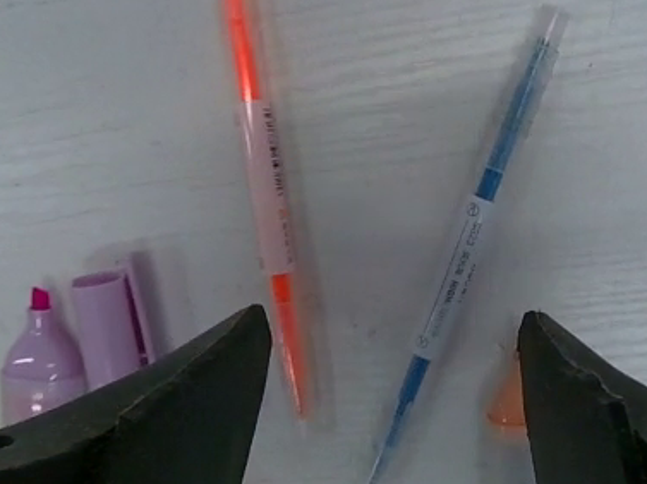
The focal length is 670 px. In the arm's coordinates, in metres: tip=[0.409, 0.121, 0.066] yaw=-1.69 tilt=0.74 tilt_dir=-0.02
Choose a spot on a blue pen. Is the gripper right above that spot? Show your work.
Blue pen: pixel (472, 246)
Going straight down, the gripper lands at: (413, 287)
Offset right in the picture ≈ 0.018 m
Offset up in the picture ≈ 0.012 m
Picture right, in the arm's axes = (cos(yaw), sin(yaw)) = (cos(-1.69), sin(-1.69)) = (-0.119, -0.993)
Picture up, in the arm's axes = (-sin(yaw), cos(yaw)) = (0.993, -0.119)
Move = offset right × picture right + offset up × picture up = 0.018 × (-0.119, -0.993) + 0.012 × (0.993, -0.119) = (0.010, -0.019) m
New position = tip + move = (0.409, 0.121) + (0.010, -0.019) = (0.419, 0.102) m
Length of the move = √(0.010² + (-0.019)²) = 0.021 m
Lined up (within 0.02 m)? 0.021 ≥ 0.02, so no
